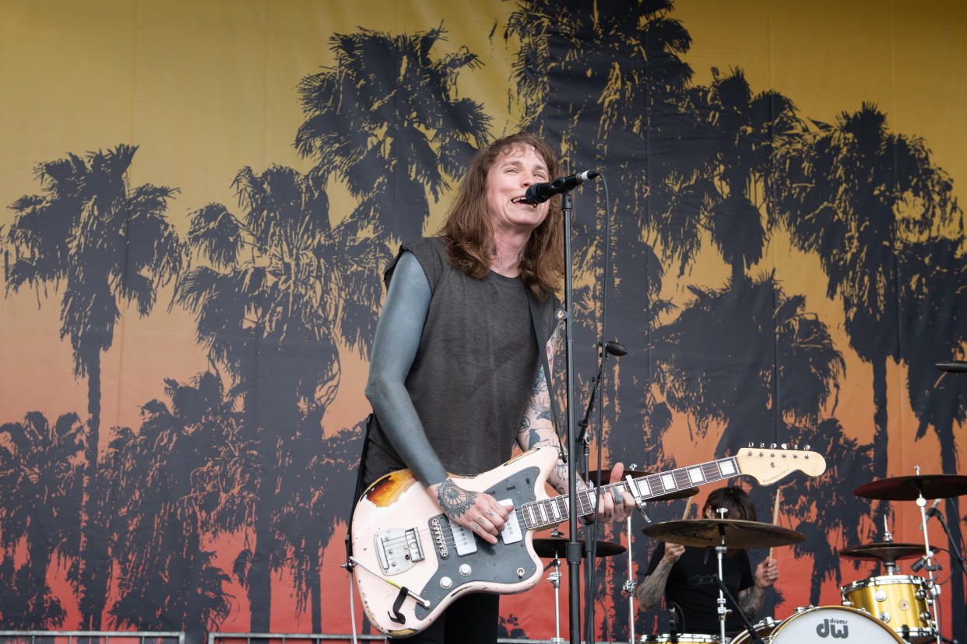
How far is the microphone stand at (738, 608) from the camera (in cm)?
449.2
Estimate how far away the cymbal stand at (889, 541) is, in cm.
537.5
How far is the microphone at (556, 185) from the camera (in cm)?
275.4
